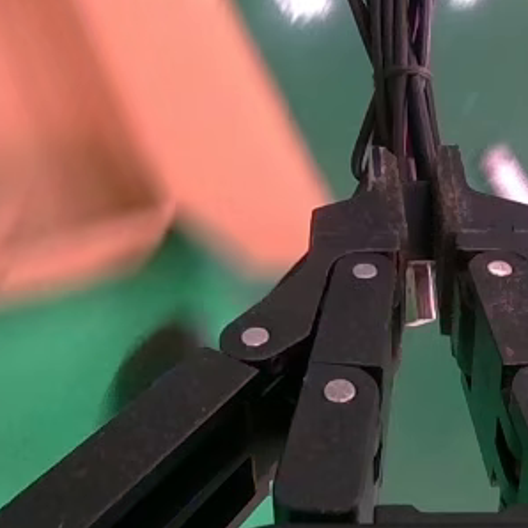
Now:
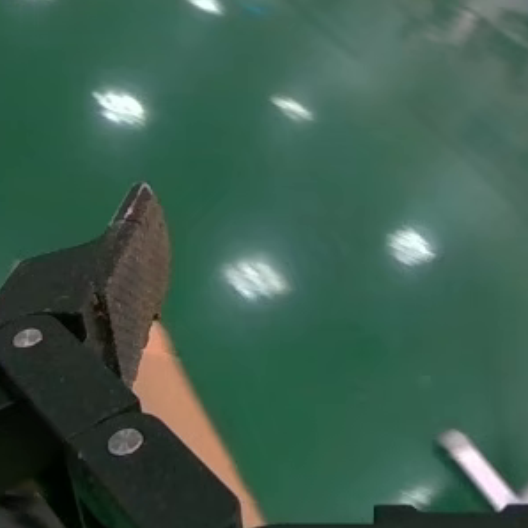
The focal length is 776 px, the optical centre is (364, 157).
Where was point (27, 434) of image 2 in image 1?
on the gripper
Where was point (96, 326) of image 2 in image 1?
on the gripper
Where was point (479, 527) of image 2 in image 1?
on the gripper
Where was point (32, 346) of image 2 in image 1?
on the gripper
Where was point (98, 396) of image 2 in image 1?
on the gripper
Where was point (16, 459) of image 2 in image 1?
on the gripper
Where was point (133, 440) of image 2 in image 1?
on the gripper
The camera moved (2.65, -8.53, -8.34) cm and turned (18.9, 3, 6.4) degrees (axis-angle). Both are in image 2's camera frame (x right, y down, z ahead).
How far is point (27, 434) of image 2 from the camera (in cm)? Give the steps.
In image 1: it moves with the camera, so can't triangulate
Depth by eye ≈ 9.7 cm
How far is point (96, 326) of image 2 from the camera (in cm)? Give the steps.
In image 1: it moves with the camera, so can't triangulate
Depth by eye ≈ 11.0 cm
